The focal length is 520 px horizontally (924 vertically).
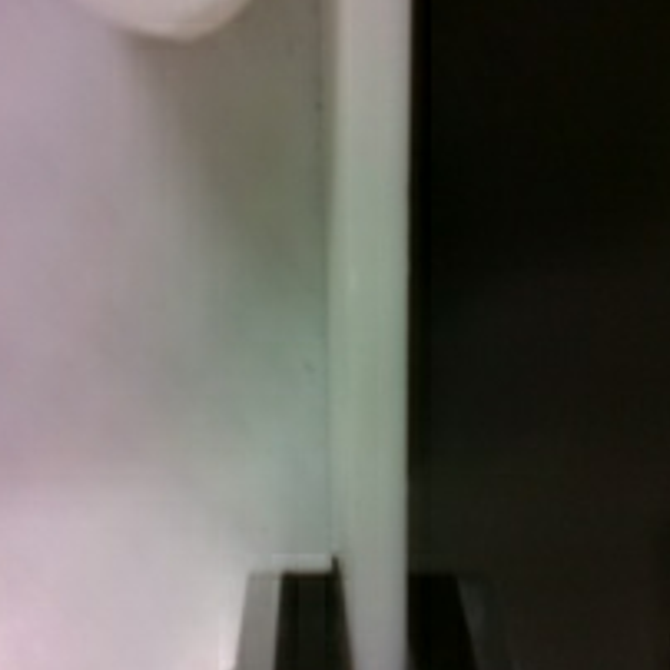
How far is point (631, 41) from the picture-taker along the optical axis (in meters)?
0.095

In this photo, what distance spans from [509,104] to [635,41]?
2.4 cm

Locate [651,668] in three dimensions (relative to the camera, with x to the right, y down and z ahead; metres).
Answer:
(0.070, 0.042, 0.117)

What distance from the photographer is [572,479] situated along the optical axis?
0.348ft

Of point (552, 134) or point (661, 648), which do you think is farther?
point (661, 648)

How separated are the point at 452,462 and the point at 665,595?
5.3 centimetres

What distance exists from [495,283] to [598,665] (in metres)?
0.055

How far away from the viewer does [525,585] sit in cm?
10.8

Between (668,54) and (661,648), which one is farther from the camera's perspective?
(661,648)

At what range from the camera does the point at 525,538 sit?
10.6cm

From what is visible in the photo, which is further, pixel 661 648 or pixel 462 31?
pixel 661 648

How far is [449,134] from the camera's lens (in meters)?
0.093

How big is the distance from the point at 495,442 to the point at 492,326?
1.3cm

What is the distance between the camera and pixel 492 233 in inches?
3.78

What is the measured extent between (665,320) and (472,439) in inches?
1.60

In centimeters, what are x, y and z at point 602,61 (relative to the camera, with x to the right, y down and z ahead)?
(4.8, -2.8, 9.5)

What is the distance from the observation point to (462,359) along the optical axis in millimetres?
99

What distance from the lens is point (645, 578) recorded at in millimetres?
113

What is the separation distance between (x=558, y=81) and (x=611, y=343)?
0.103 feet

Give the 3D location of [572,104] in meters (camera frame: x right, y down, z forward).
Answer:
(0.043, -0.023, 0.095)

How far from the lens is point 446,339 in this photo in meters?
0.098
